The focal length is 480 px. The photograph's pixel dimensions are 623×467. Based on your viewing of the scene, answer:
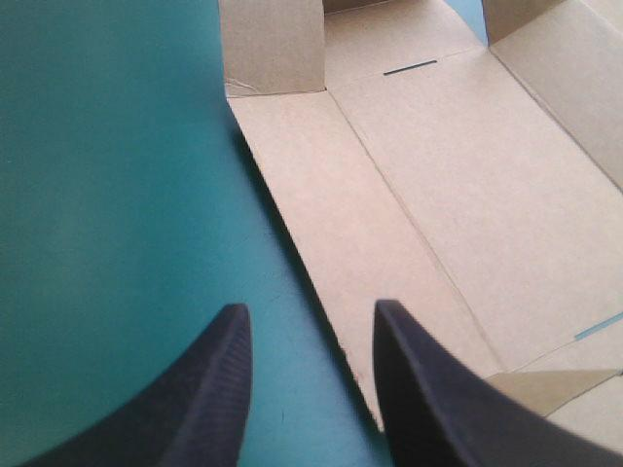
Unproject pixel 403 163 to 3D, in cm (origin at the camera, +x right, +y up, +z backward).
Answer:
(7.8, 3.7, -39.0)

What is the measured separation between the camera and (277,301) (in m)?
0.322

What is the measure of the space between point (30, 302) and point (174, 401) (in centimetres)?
28.2

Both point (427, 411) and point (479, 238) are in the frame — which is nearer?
point (427, 411)

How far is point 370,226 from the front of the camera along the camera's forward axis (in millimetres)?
351

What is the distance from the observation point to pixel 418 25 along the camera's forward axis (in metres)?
0.491

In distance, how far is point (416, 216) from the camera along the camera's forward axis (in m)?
0.363

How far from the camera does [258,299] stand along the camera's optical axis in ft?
1.053

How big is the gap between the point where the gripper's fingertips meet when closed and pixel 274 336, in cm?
19.6

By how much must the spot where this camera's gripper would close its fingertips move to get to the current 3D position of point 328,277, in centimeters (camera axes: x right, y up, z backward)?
(1.2, -1.4, -19.7)

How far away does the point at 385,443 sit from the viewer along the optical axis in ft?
0.914

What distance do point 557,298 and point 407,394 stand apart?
0.293m

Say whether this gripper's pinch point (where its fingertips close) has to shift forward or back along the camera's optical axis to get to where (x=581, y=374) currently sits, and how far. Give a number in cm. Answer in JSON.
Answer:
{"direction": "forward", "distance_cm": 14.2}

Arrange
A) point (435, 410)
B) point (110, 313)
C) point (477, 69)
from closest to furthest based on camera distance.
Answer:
point (435, 410) → point (110, 313) → point (477, 69)

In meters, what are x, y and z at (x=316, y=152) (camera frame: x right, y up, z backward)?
(0.007, 0.046, -0.385)

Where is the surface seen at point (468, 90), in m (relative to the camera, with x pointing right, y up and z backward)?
(0.147, 0.109, -0.443)

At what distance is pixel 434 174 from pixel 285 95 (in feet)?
0.473

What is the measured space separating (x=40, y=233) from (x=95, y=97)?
0.134 metres

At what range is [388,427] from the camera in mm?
105

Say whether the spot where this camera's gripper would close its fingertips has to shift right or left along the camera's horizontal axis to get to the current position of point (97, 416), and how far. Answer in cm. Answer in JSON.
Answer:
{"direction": "left", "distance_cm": 12.0}

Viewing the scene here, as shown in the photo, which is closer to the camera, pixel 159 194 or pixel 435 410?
pixel 435 410

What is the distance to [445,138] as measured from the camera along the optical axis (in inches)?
16.08

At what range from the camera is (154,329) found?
0.305 m

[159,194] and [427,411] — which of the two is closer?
[427,411]

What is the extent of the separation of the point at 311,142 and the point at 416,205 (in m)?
0.098

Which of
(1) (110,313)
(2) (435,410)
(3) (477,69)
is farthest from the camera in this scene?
(3) (477,69)

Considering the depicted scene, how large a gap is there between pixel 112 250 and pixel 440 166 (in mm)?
257
